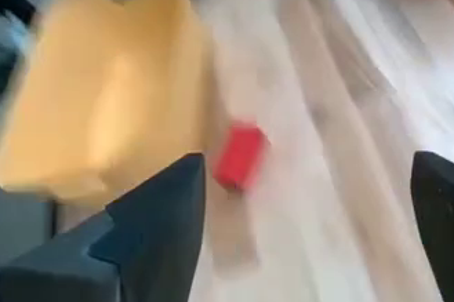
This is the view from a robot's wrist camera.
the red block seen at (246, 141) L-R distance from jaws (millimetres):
27 left
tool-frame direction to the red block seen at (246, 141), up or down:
down
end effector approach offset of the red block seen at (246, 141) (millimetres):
299
